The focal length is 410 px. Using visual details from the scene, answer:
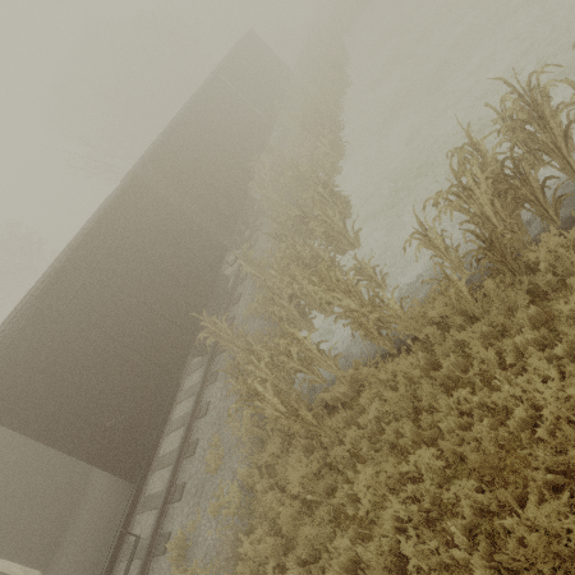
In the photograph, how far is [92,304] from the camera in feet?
29.8

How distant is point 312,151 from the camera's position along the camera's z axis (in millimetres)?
16977

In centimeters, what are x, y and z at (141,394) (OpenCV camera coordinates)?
(-326, 236, 880)

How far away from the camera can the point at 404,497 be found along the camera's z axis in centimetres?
522

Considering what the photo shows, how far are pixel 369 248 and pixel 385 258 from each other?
101 cm

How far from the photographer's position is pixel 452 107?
41.1ft

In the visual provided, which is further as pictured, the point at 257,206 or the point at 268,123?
the point at 268,123

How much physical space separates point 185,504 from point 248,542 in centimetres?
215

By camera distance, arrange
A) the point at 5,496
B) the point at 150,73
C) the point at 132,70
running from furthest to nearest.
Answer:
the point at 150,73, the point at 132,70, the point at 5,496

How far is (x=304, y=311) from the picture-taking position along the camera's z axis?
10.5m

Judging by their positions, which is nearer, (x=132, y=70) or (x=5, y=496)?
(x=5, y=496)

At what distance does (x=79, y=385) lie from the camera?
7.96 metres

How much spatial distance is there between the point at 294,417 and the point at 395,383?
5.81ft

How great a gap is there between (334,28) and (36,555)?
32.5 metres

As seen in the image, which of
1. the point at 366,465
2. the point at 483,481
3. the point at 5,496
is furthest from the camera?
the point at 5,496

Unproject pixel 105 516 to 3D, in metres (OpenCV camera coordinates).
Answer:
(-3.72, 4.66, 7.95)

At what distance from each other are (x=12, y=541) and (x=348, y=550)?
7805mm

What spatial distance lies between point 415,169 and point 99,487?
11.7 metres

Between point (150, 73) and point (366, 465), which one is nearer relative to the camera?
point (366, 465)

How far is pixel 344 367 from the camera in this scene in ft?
27.7

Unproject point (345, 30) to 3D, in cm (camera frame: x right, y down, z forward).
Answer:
(390, -1781, 2922)

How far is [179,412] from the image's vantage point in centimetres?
1156
